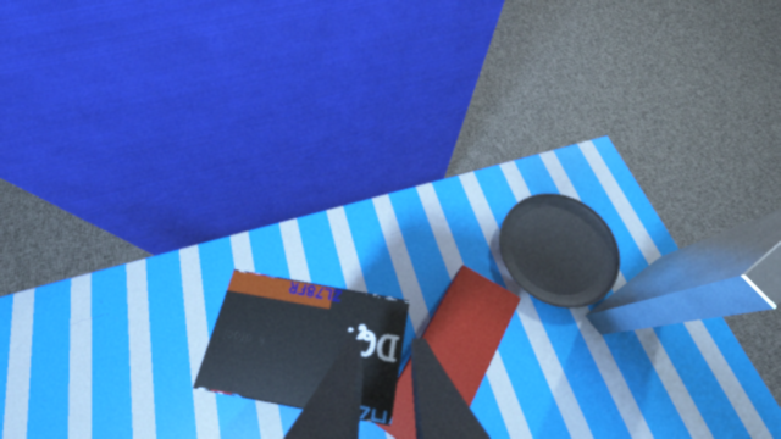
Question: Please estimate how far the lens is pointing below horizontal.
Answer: 68°

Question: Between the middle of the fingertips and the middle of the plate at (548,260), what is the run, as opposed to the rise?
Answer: 0.229m

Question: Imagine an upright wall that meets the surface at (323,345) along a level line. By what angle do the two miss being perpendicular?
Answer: 0°

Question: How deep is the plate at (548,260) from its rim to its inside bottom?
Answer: 0.007m

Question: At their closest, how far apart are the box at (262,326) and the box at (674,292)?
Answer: 0.204m

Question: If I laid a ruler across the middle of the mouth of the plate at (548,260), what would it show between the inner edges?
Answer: 0.129m

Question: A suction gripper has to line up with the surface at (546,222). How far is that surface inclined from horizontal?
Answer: 0°

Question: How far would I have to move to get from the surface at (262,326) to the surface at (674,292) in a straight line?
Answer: 0.286m

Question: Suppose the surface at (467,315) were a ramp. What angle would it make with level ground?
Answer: 0°

